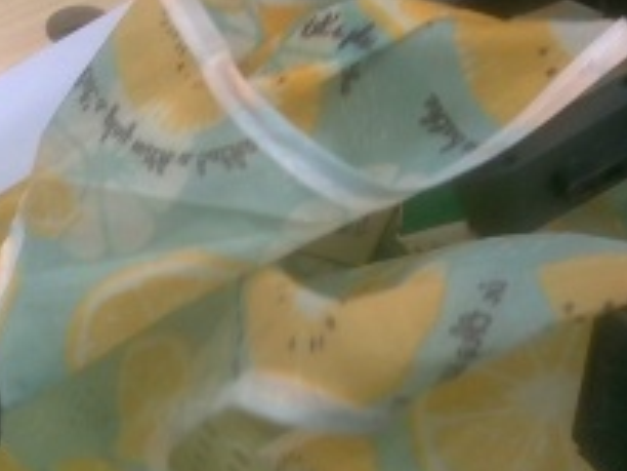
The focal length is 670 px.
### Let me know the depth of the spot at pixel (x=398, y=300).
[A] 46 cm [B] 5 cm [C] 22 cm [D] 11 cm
[D]

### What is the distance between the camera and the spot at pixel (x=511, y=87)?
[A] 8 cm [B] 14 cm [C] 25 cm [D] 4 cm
[B]

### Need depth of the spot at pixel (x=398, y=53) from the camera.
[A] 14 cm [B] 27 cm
[A]

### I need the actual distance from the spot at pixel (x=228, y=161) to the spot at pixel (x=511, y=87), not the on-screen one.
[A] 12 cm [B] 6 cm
[B]

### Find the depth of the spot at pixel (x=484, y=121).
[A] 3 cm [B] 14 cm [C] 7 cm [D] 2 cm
[B]

